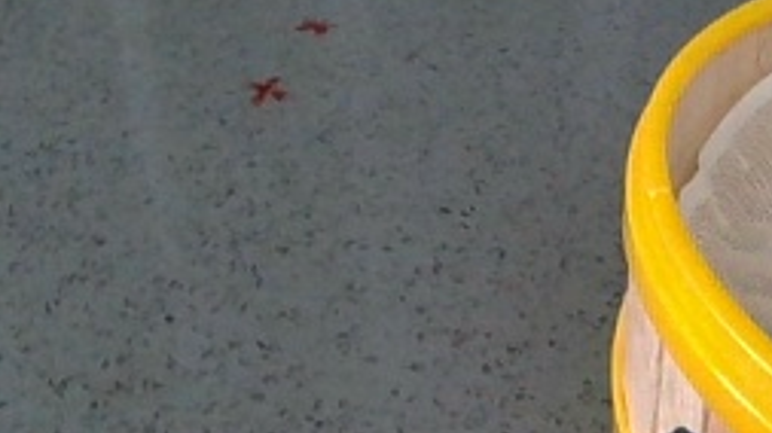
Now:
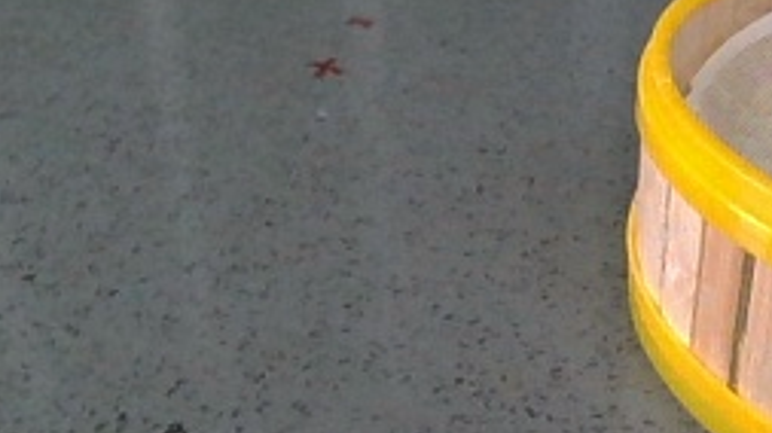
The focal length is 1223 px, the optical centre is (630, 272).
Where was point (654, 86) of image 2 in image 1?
[645, 195]
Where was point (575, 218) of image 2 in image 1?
[552, 310]
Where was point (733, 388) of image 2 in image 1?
out of view
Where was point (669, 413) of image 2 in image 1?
out of view
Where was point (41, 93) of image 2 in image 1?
out of view
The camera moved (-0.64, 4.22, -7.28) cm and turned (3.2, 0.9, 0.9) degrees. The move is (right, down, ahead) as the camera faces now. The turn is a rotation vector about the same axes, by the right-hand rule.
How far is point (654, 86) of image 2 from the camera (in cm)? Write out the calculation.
Same point in image 1: (645, 195)
Lens distortion: small
Corrected for the turn = (645, 195) rotated by (-3.2, -0.9, -0.9) degrees = (625, 263)
Disparity in y = 263 - 86 = 177 px
Pixels from centre = 263 - 272 = -9 px
Depth = (focal length × move down - pixels from centre × move ahead) / disparity = (1223 × 4.22 - (-9) × (-7.28)) / 177 = (5161.06 - 65.52) / 177 = 5095.54 / 177 = 28.8 cm
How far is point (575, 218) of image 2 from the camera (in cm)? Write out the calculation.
Same point in image 1: (552, 310)
Lens distortion: small
Corrected for the turn = (552, 310) rotated by (-3.2, -0.9, -0.9) degrees = (534, 380)
Disparity in y = 380 - 218 = 162 px
Pixels from centre = 380 - 272 = 108 px
Depth = (focal length × move down - pixels from centre × move ahead) / disparity = (1223 × 4.22 - 108 × (-7.28)) / 162 = (5161.06 - (-786.24)) / 162 = 5947.3 / 162 = 36.7 cm
